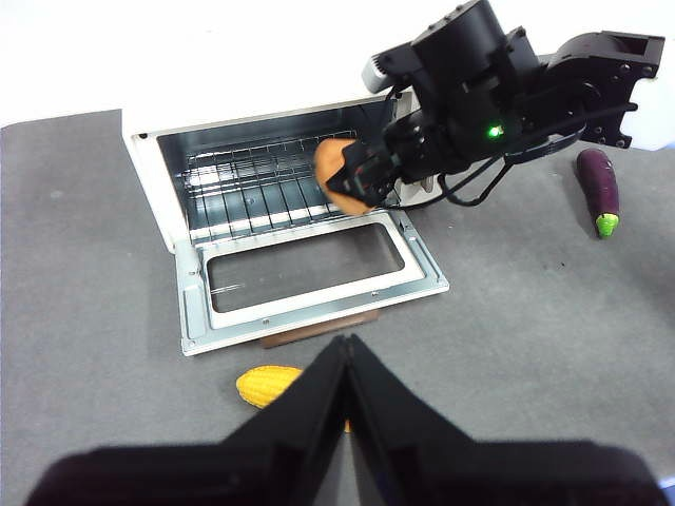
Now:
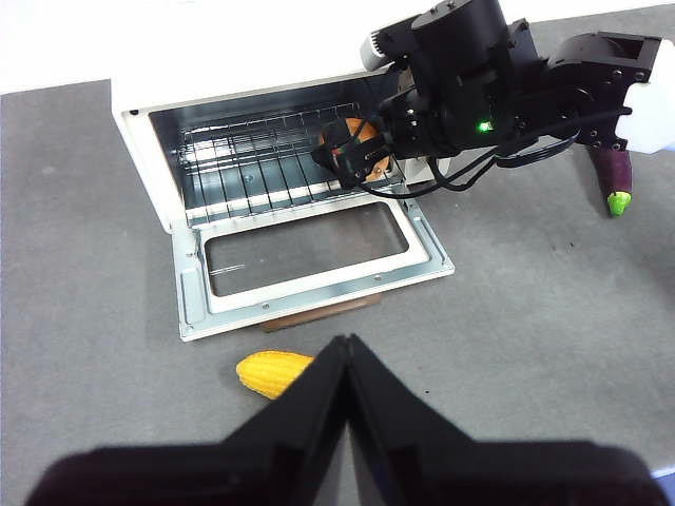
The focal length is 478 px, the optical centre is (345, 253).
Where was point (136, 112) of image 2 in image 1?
[145, 135]
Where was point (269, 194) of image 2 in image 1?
[270, 215]
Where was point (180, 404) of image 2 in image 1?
[181, 418]
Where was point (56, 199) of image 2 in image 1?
[63, 222]
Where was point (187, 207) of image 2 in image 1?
[190, 227]
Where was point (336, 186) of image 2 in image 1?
[335, 208]
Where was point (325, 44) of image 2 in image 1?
[324, 74]
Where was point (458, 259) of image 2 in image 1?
[452, 278]
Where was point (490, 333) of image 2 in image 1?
[485, 349]
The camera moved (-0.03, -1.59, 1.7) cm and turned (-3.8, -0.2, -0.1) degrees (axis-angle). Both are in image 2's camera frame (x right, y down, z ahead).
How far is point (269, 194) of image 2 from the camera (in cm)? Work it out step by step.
Match in image 1: (270, 215)
Lens distortion: small
Corrected for the turn = (270, 215) rotated by (3.8, 0.2, 0.1) degrees = (271, 183)
Disparity in y = 183 - 194 = -11 px
Pixels from centre = 183 - 253 = -70 px
Depth = (focal length * move down - pixels from centre * move ahead) / disparity = (478 * (-1.59) - (-70) * 1.7) / (-11) = (-760.02 - (-119)) / (-11) = -641.02 / (-11) = 58.3 cm
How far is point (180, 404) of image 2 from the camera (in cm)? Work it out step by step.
Match in image 1: (181, 418)
Lens distortion: small
Corrected for the turn = (181, 418) rotated by (3.8, 0.2, 0.1) degrees = (186, 383)
Disparity in y = 383 - 404 = -21 px
Pixels from centre = 383 - 253 = 130 px
Depth = (focal length * move down - pixels from centre * move ahead) / disparity = (478 * (-1.59) - 130 * 1.7) / (-21) = (-760.02 - 221) / (-21) = -981.02 / (-21) = 46.7 cm
